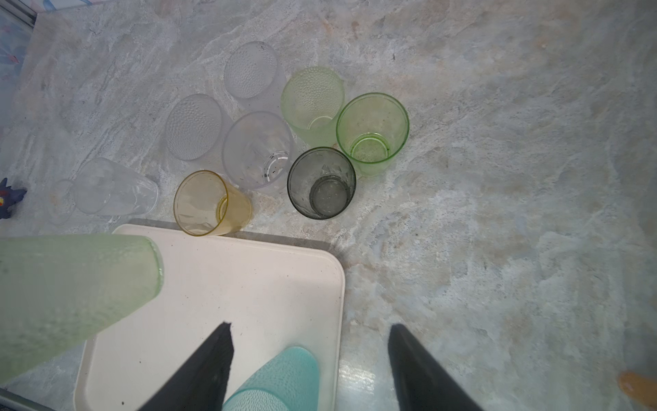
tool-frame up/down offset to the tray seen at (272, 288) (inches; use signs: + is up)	-5.8
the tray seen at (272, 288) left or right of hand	left
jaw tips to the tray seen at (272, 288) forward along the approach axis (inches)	6.7
